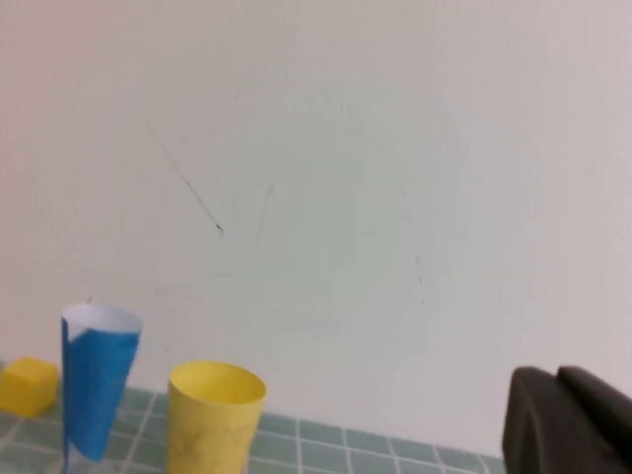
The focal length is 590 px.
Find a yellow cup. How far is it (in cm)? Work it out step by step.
Pixel: (214, 418)
Opposite edges: (167, 416), (260, 418)
Size in the image = √((260 − 167)² + (418 − 416)²) = 93 px
Physical size ≈ 7.4 cm
Depth = focal length × physical size / size in the image = 590 × 7.4 / 93 = 46.9 cm
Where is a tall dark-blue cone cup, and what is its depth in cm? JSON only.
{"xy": [95, 379], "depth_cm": 43.5}
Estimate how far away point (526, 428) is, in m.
0.100
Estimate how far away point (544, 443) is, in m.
0.085
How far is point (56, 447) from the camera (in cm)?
50.2
